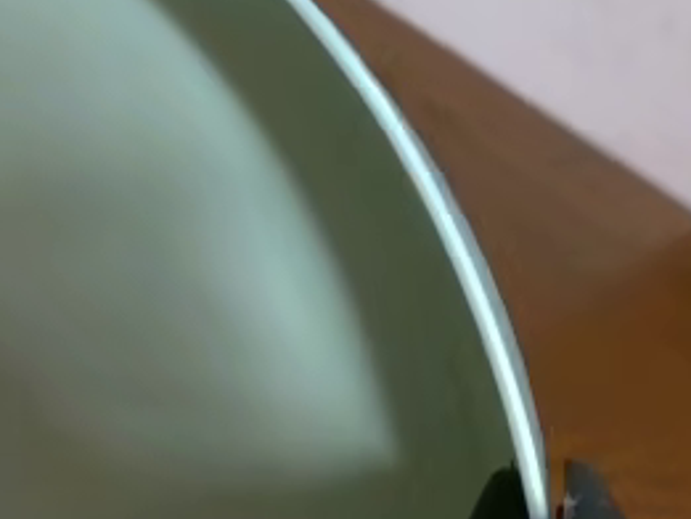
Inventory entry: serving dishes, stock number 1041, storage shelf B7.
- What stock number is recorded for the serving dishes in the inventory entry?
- The recorded stock number is 1041.
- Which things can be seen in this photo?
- The photo shows part of a pale greenish round dish with a shiny rim, a brown surface, a pale pinkish area and dark gripper tips.
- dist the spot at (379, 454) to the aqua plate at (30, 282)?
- about 5.3 centimeters
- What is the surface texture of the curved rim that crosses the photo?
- Smooth and glossy
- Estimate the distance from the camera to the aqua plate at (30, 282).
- about 12.5 centimeters
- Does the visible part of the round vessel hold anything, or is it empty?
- Empty
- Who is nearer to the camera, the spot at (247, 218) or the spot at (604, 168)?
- the spot at (247, 218)
